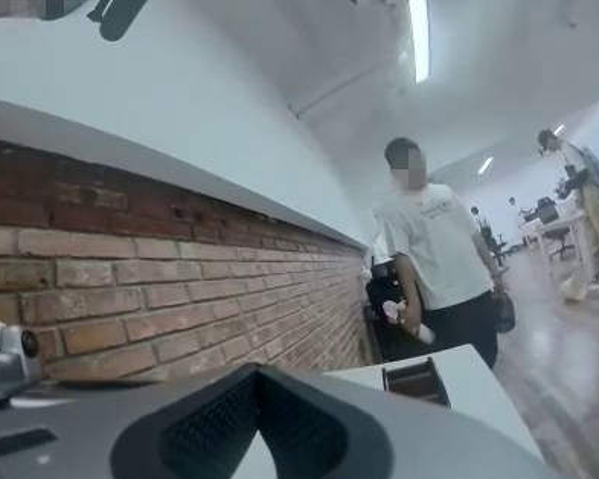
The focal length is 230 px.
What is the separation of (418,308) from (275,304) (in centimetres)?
71.7

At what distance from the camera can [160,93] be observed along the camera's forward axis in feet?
1.580

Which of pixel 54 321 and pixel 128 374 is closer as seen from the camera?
pixel 54 321

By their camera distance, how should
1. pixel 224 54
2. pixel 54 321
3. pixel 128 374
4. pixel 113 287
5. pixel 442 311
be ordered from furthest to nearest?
pixel 224 54, pixel 442 311, pixel 113 287, pixel 128 374, pixel 54 321

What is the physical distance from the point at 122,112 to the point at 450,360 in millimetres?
1001

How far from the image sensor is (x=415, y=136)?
311.6cm

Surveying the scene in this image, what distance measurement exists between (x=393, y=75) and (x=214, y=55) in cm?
209.3

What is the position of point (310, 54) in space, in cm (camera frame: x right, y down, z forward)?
(13.9, -161.2, 174.3)

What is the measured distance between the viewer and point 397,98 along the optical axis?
2.598 metres

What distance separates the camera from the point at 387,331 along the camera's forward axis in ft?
5.069

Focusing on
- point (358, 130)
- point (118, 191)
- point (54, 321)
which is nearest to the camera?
point (54, 321)

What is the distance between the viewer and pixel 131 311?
14.47 inches

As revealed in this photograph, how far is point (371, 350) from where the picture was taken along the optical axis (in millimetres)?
1852

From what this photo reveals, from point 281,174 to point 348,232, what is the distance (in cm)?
112.3

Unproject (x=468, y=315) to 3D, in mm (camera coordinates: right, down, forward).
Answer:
(780, 326, 921)

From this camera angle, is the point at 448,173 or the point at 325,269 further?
the point at 448,173

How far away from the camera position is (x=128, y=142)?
1.174ft

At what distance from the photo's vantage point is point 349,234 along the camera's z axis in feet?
6.829

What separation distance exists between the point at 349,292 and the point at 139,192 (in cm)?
168.7

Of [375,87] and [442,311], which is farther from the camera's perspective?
[375,87]

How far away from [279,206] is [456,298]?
88.5cm

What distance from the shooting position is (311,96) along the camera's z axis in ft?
6.933

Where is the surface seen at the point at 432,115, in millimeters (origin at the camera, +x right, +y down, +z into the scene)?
(1947, -1792, 2993)
